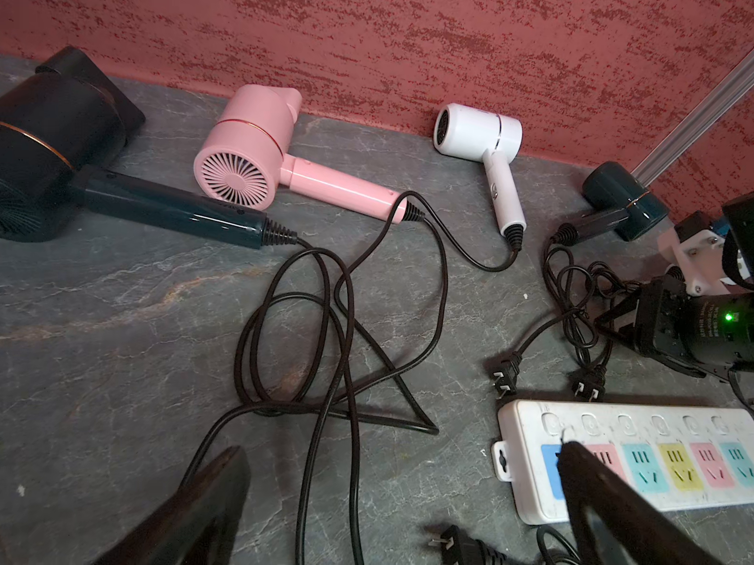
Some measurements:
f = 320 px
| the white power strip horizontal side vs hand | Right. |
| the white power strip ahead of fingertips along the approach axis | 4.9 inches. |
| the black plug located at 505,375 horizontal offset from tool tip | 3.6 inches to the right. |
